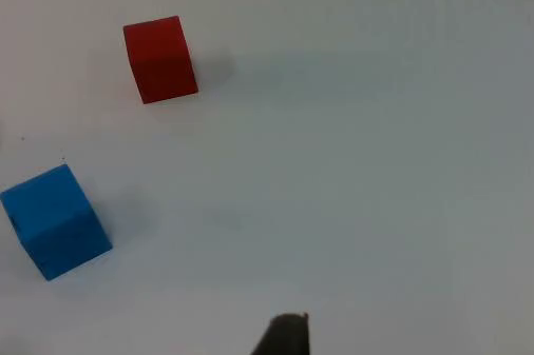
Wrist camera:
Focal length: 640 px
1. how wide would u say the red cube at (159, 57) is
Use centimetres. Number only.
4.8
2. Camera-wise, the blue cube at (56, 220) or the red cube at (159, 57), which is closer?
blue cube
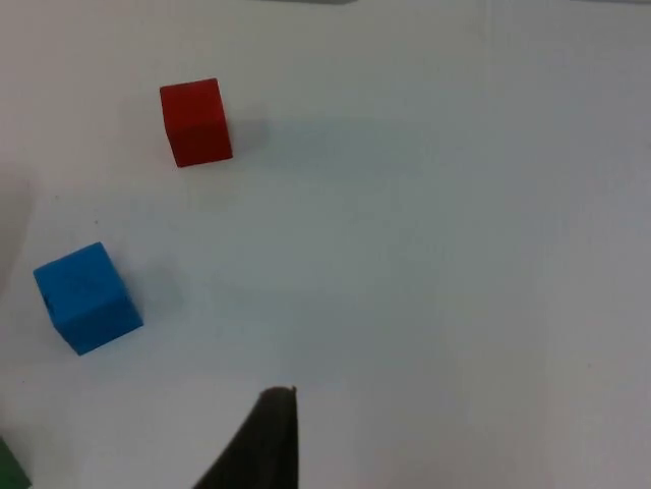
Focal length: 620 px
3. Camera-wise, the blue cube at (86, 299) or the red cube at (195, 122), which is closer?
blue cube
